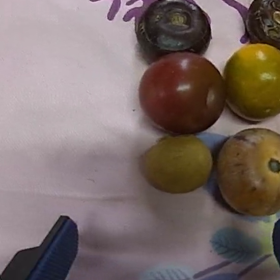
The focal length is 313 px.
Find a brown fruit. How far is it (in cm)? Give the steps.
Pixel: (259, 171)
Endpoints: (259, 128), (259, 216)
Span in pixels = 216 - 128 = 88 px
Actual span ≈ 4.0 cm
Depth = focal length · actual span / span in pixels = 313 · 4.0 / 88 = 14.2 cm
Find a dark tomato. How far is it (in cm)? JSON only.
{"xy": [181, 92], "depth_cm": 13.4}
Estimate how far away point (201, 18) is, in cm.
16.4
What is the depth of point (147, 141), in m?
0.158
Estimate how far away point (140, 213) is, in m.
0.146
